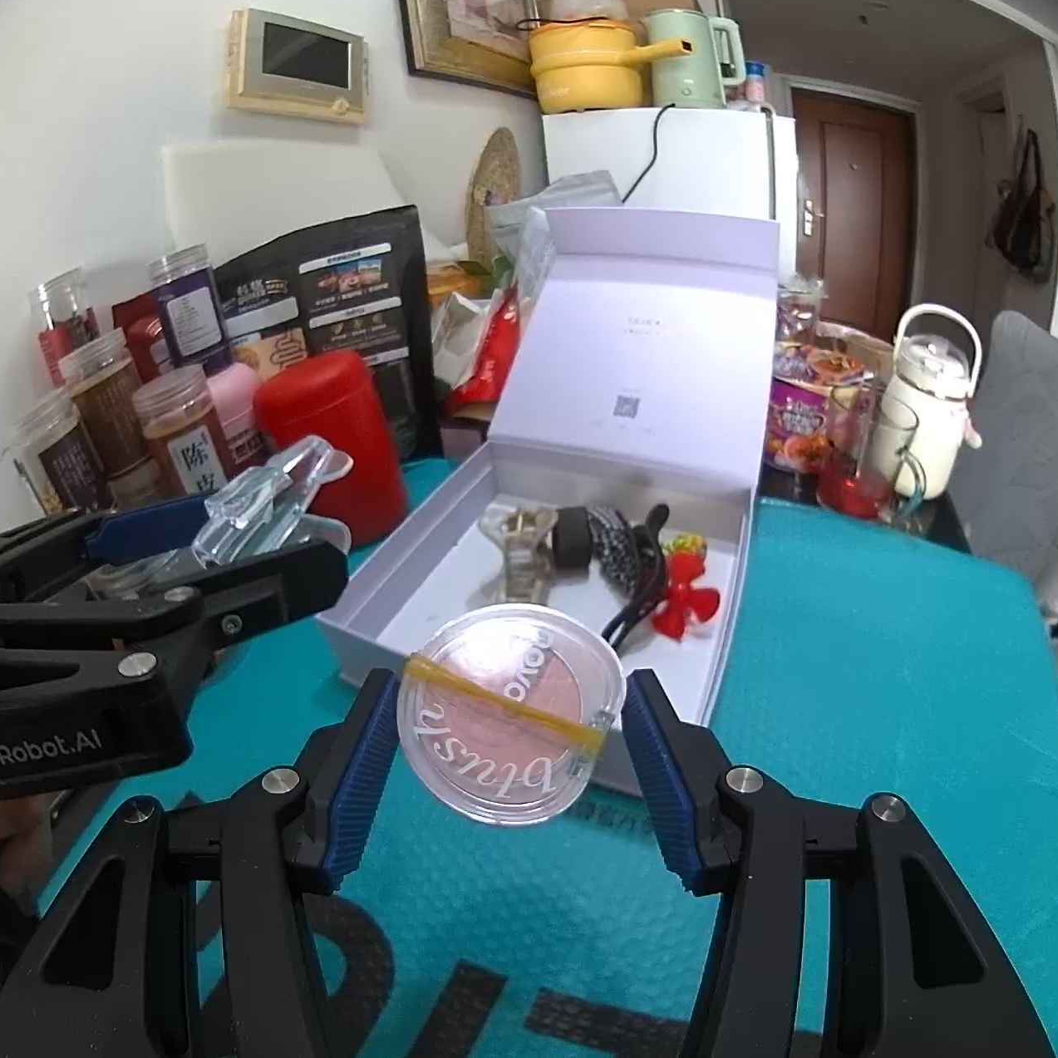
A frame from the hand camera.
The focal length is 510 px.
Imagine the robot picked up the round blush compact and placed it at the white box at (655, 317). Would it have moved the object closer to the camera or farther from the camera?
farther

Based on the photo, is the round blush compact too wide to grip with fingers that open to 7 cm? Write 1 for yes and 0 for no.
0

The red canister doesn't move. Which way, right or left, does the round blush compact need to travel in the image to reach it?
left

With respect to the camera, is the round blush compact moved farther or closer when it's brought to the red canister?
farther

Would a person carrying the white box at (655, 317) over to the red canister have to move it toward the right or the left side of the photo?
left

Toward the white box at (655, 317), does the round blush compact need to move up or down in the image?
up

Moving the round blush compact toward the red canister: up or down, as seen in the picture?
up

